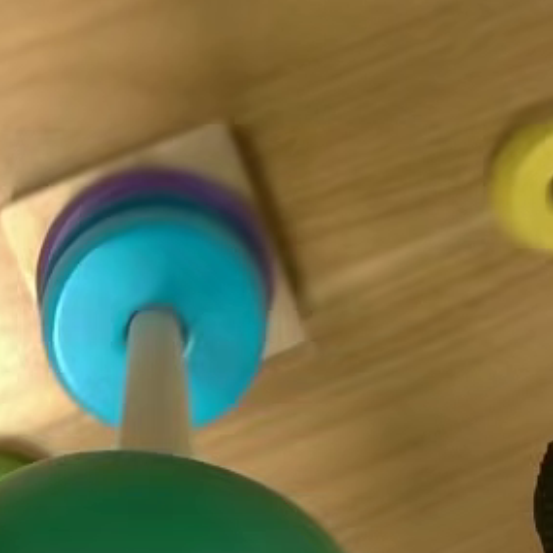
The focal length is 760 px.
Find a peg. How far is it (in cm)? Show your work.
Pixel: (156, 389)
Edges: (127, 382), (185, 382)
Size in the image = 185 - 127 = 58 px
True size ≈ 1.2 cm
Distance = focal length * true size / size in the image = 760 * 1.2 / 58 = 15.7 cm
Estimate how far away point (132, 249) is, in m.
0.204
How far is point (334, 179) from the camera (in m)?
0.281
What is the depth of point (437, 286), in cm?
28.9
